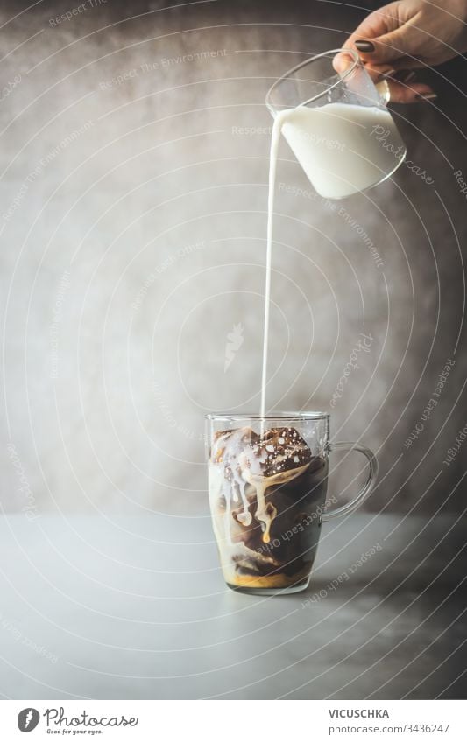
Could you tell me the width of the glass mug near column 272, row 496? approx. 9.7 centimeters
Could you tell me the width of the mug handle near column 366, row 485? approx. 3.8 centimeters
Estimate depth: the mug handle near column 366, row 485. approx. 76.8 centimeters
